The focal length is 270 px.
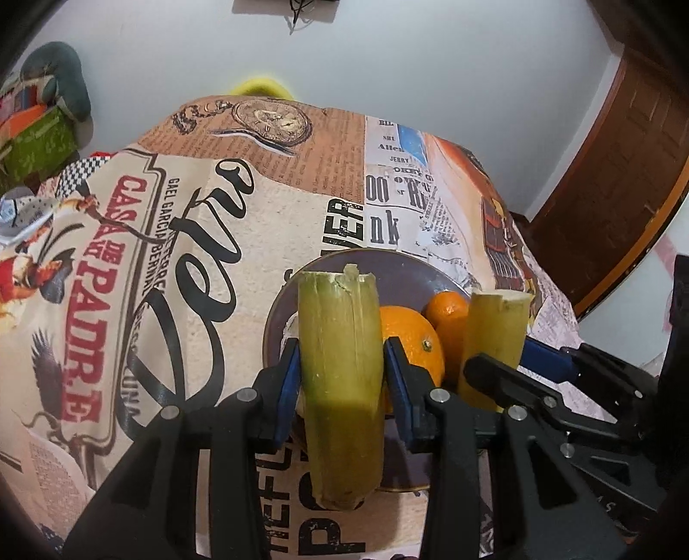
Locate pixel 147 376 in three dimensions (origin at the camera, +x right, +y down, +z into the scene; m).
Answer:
(-0.124, 0.062, 0.123)

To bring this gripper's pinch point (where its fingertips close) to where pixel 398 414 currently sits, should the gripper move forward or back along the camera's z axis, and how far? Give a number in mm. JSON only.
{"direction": "back", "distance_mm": 51}

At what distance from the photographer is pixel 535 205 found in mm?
1708

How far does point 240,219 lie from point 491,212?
1.204 feet

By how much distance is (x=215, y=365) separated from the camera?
5.82 inches

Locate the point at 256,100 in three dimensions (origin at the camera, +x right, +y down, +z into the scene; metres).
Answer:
(-0.150, -0.297, 0.353)

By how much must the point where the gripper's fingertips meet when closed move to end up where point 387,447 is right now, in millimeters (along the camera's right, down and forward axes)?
(26, 70, 7)

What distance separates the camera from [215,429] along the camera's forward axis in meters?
0.058

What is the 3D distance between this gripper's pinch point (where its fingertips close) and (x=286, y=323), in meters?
0.050

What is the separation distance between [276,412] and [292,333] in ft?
0.268

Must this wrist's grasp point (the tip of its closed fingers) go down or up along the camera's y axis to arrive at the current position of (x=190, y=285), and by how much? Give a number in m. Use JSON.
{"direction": "up", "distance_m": 0.029}

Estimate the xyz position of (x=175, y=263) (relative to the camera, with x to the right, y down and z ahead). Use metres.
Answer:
(-0.127, -0.010, 0.168)

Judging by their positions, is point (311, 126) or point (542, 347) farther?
point (311, 126)

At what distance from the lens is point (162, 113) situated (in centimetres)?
79.0

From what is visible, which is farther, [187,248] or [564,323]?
[564,323]

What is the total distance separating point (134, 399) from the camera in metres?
0.109

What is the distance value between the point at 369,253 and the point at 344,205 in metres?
0.089

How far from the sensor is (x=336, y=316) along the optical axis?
10.0 centimetres

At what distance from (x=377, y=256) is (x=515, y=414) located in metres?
0.183

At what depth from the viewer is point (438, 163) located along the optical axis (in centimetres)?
40.2

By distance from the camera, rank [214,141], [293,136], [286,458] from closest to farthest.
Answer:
[286,458], [214,141], [293,136]

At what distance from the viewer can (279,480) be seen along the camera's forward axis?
11.5 cm

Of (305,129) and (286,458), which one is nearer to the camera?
(286,458)

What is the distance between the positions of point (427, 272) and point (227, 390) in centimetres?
19.4

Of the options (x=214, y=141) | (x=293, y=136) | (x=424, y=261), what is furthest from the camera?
(x=293, y=136)

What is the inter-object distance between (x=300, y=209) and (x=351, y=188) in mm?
82

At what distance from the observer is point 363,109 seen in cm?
103.8
